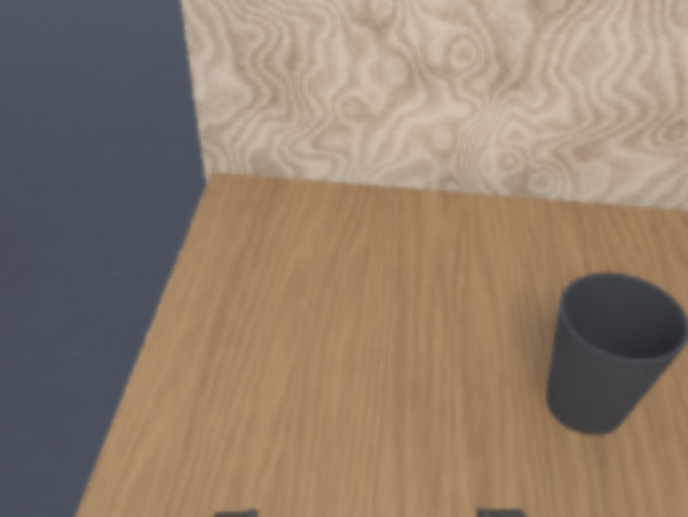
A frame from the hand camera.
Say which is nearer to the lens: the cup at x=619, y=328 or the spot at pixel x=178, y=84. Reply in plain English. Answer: The nearer one is the cup at x=619, y=328.
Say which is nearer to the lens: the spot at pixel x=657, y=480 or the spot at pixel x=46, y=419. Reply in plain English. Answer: The nearer one is the spot at pixel x=657, y=480.
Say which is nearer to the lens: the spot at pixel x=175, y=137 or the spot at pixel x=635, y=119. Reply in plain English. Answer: The nearer one is the spot at pixel x=635, y=119.
